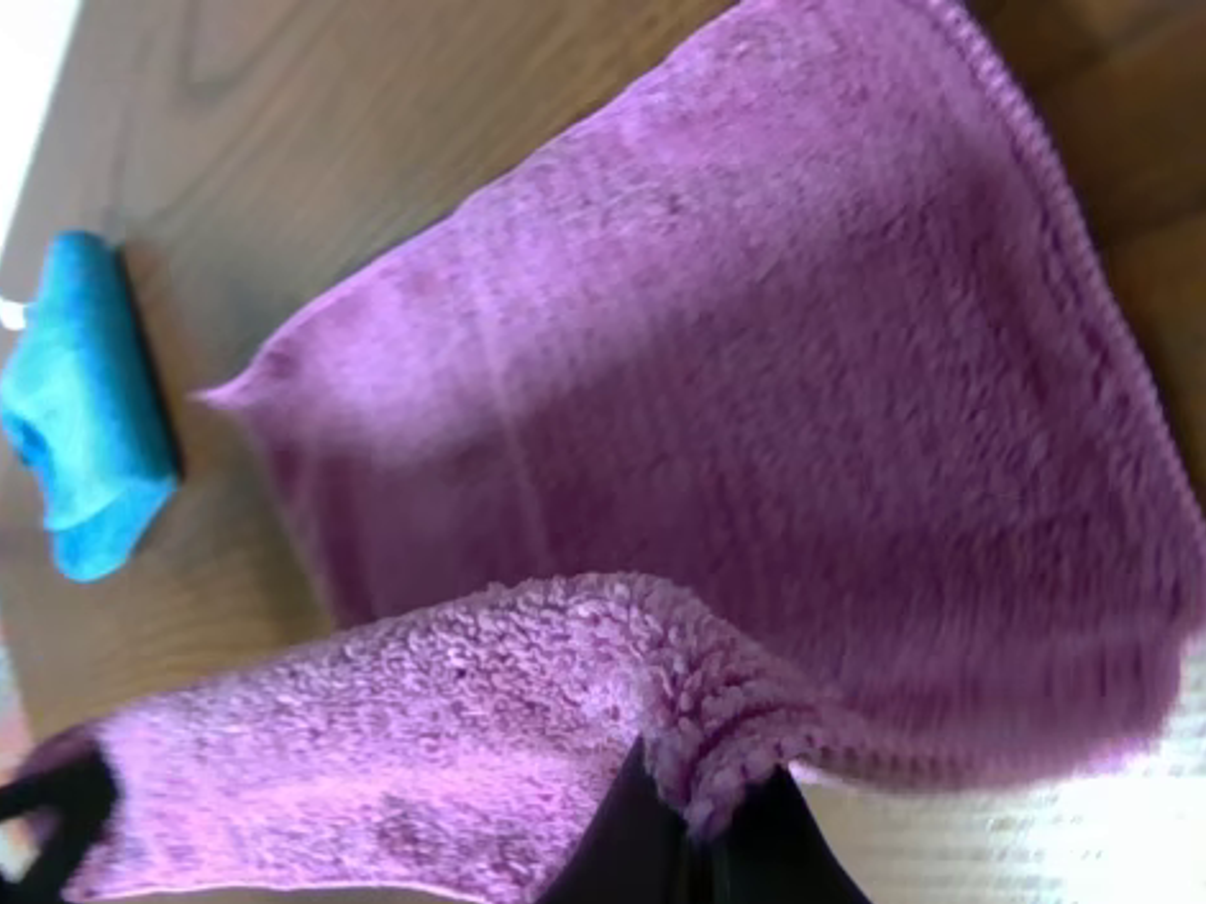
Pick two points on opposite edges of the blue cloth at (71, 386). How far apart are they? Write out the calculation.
Real span ≈ 15.8 cm
Edge pixels: (41, 281), (122, 561)
Span in pixels = √((122 - 41)² + (561 - 281)²) = 291 px
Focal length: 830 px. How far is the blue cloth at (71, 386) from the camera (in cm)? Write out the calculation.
Depth = focal length · real span / span in pixels = 830 · 15.8 / 291 = 45.1 cm
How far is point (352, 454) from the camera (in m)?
0.29
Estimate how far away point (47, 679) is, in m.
0.67
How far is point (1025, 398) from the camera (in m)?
0.14
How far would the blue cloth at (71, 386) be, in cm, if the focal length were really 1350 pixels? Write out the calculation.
Depth = focal length · real span / span in pixels = 1350 · 15.8 / 291 = 73.3 cm
